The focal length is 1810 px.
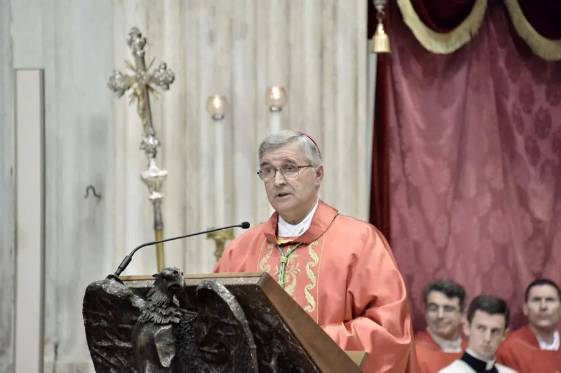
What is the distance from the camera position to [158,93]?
11.7m

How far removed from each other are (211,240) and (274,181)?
4884 millimetres

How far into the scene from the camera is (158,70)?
1140 centimetres

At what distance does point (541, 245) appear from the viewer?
1262 centimetres

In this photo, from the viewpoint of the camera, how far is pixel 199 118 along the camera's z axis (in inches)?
498

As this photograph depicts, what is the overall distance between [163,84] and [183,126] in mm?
1195

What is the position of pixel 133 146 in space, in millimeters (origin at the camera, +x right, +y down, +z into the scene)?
(-1018, -281, 12578)

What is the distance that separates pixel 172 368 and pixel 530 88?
25.1 feet

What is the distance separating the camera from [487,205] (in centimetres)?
1264

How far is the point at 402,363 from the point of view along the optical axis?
23.1ft

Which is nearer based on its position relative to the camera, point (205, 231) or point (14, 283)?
point (205, 231)

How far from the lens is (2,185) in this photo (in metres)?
13.3

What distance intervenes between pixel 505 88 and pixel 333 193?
1458 millimetres

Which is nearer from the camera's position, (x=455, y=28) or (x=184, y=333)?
(x=184, y=333)

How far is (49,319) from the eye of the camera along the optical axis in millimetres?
13156

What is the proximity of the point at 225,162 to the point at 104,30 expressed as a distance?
148cm

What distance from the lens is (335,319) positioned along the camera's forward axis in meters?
7.48

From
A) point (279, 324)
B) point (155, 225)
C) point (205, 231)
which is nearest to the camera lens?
point (279, 324)

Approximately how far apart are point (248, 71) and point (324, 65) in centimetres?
54

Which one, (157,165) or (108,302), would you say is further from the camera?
(157,165)

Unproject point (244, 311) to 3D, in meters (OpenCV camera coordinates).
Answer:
(-0.11, 0.37, 5.30)

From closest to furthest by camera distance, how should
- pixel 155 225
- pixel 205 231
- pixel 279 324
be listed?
pixel 279 324, pixel 205 231, pixel 155 225

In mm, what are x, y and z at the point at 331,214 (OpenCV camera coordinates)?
(230, 126, 8133)
